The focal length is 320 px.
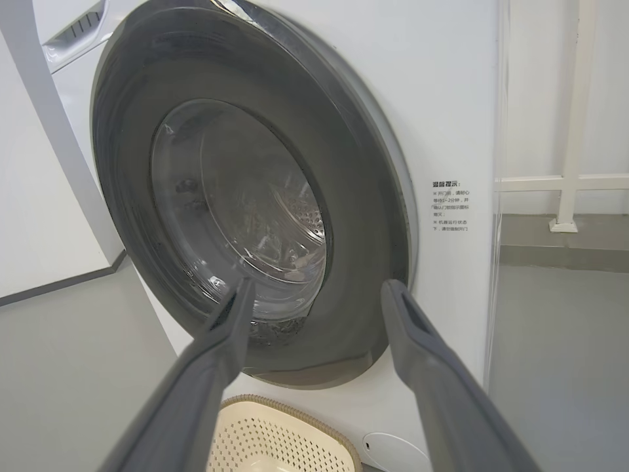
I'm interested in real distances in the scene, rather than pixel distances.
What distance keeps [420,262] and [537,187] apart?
79.2 cm

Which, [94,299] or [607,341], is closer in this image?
[607,341]

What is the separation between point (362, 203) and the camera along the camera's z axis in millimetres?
267

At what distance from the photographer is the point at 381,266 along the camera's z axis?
28.2cm

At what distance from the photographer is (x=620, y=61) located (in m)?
0.720

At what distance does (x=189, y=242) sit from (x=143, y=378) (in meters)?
0.532

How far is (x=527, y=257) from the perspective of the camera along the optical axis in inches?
35.15

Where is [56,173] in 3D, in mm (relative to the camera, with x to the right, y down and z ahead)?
(-1105, -269, 1318)

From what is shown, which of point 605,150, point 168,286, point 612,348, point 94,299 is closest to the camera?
point 168,286

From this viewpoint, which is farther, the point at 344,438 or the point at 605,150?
the point at 605,150

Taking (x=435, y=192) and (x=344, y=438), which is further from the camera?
(x=344, y=438)

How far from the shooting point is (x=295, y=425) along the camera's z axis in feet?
1.607

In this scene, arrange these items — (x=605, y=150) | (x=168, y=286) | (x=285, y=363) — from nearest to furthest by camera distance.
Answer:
(x=285, y=363)
(x=168, y=286)
(x=605, y=150)

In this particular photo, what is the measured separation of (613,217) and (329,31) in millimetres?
1086

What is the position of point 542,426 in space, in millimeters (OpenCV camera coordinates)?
(382, 319, 525)

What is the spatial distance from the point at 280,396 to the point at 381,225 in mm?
388

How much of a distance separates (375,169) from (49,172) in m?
1.597

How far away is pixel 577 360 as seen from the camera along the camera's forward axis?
625 mm

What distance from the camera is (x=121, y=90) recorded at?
0.355 meters

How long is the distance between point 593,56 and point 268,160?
851 mm

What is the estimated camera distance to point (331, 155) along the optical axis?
0.263m

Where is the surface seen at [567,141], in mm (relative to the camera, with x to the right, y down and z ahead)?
(651, -242, 812)

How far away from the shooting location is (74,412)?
0.732 metres
